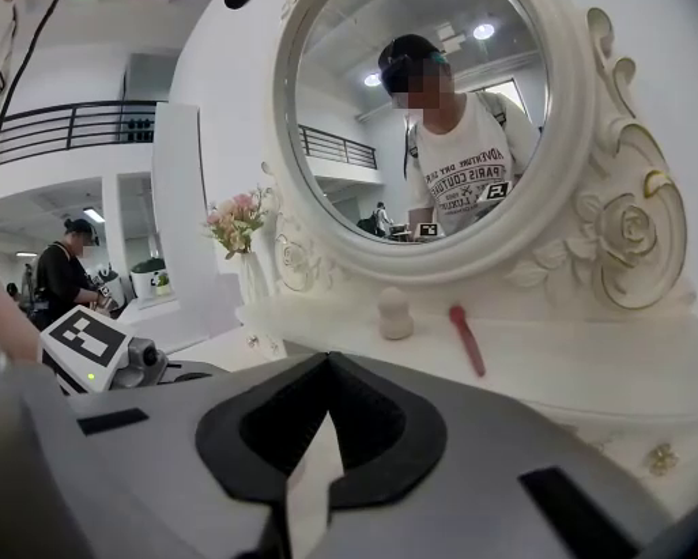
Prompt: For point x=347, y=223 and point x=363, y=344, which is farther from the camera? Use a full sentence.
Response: When point x=347, y=223 and point x=363, y=344 are compared by camera distance, the farther is point x=347, y=223.

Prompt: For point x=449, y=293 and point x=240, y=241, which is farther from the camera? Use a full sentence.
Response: When point x=449, y=293 and point x=240, y=241 are compared by camera distance, the farther is point x=240, y=241.

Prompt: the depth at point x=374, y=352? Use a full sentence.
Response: Point x=374, y=352 is at a depth of 22.1 centimeters.

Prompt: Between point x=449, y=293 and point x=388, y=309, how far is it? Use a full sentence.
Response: A straight line from point x=388, y=309 to point x=449, y=293 would be 8.6 centimeters long.

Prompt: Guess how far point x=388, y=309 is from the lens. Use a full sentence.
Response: Point x=388, y=309 lies at roughly 23.6 centimeters from the camera.

